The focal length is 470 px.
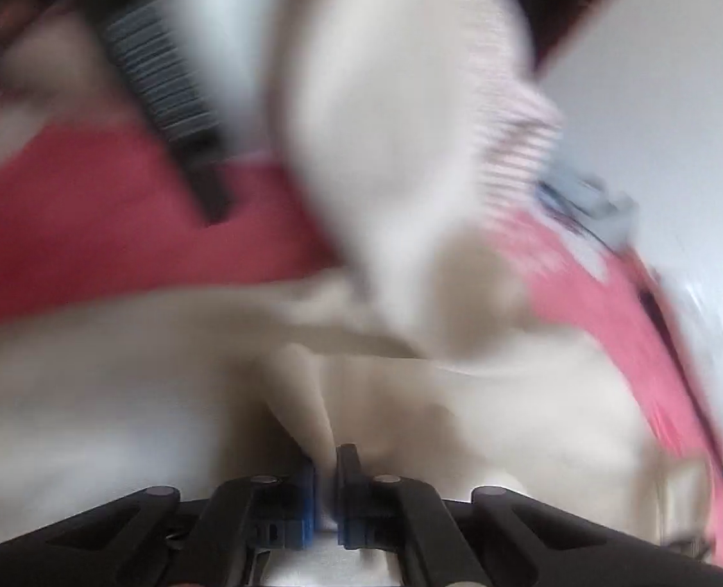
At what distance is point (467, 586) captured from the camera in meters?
0.053

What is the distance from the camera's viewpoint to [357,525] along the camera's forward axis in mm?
88

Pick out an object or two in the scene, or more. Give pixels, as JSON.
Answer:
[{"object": "cream jacket", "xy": [76, 404]}]

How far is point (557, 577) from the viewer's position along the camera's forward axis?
0.052 m

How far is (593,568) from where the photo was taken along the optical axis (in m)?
0.053
